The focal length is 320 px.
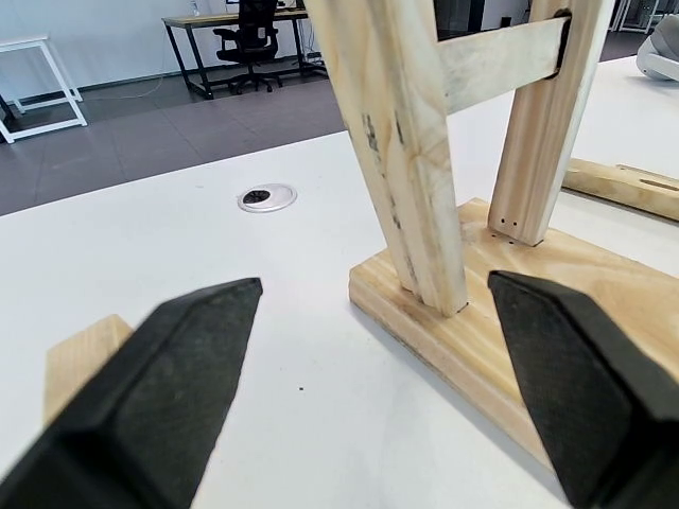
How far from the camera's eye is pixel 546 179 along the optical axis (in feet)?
0.648

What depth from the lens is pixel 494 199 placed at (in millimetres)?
232

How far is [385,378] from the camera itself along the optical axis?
0.194m

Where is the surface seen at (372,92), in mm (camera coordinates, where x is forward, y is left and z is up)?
(115, -9, 64)

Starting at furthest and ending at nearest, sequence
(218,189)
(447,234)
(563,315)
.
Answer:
(218,189), (447,234), (563,315)

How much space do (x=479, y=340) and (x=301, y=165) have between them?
334 mm

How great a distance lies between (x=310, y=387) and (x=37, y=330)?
0.720 ft

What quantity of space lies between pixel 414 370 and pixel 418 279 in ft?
0.195

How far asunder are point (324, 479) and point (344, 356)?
0.228ft

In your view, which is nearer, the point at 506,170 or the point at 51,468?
the point at 51,468

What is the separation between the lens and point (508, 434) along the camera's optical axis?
0.162 meters

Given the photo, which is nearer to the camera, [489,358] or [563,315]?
[563,315]

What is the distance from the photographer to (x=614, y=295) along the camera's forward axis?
0.192m

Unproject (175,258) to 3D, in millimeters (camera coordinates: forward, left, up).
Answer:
(294, 156, 12)

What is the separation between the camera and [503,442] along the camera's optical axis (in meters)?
0.162

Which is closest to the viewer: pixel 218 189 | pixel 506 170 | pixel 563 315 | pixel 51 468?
pixel 51 468

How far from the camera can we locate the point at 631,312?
0.181 m

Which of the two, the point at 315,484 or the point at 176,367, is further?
the point at 315,484

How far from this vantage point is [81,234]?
32.7 cm

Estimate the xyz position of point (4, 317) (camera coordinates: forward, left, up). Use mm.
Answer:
(253, 274, -37)

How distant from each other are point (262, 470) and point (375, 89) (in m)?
0.178

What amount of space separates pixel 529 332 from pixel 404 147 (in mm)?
78

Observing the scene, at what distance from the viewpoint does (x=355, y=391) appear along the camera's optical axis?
7.43 inches
